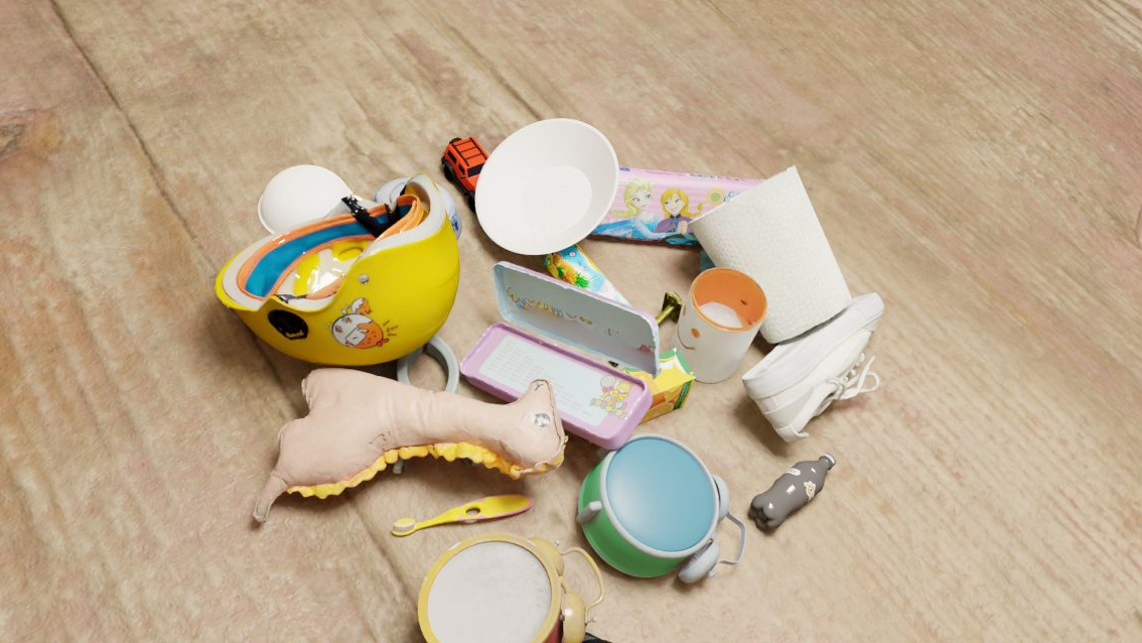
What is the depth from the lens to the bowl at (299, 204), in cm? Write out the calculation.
Opposite edges: (257, 215), (347, 184)
Physical size parallel to the image plane ≈ 10.9 cm
Size in pixels = sqrt((347 - 257)^2 + (215 - 184)^2) = 95 px
Focal length ≈ 920 px
Distance = focal length * physical size / size in pixels = 920 * 10.9 / 95 = 105.6 cm
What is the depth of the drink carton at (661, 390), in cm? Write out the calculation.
Opposite edges: (609, 361), (641, 423)
Physical size parallel to the image plane ≈ 7.2 cm
Size in pixels = sqrt((641 - 609)^2 + (423 - 361)^2) = 70 px
Distance = focal length * physical size / size in pixels = 920 * 7.2 / 70 = 94.6 cm
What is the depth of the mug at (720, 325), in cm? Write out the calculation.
Opposite edges: (749, 276), (696, 381)
Physical size parallel to the image plane ≈ 12.6 cm
Size in pixels = sqrt((749 - 696)^2 + (381 - 276)^2) = 118 px
Distance = focal length * physical size / size in pixels = 920 * 12.6 / 118 = 98.2 cm
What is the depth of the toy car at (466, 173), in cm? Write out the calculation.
Opposite edges: (453, 138), (474, 210)
Physical size parallel to the image plane ≈ 9.1 cm
Size in pixels = sqrt((474 - 453)^2 + (210 - 138)^2) = 75 px
Distance = focal length * physical size / size in pixels = 920 * 9.1 / 75 = 111.6 cm
